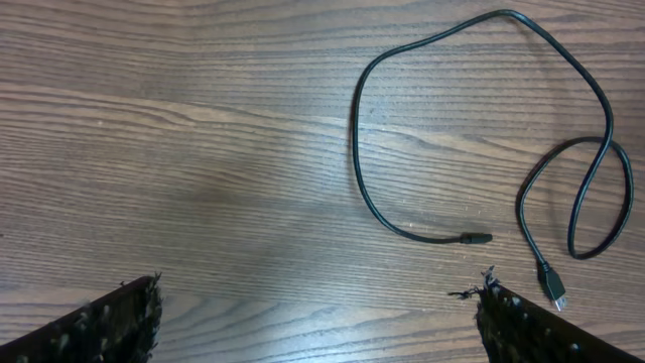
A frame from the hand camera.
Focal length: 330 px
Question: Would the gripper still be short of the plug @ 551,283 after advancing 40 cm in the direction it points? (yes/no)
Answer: No.

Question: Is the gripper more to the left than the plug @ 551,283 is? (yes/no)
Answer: Yes.

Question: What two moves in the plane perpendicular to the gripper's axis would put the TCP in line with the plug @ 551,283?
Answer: Right by 21.4 cm; down by 14.7 cm.

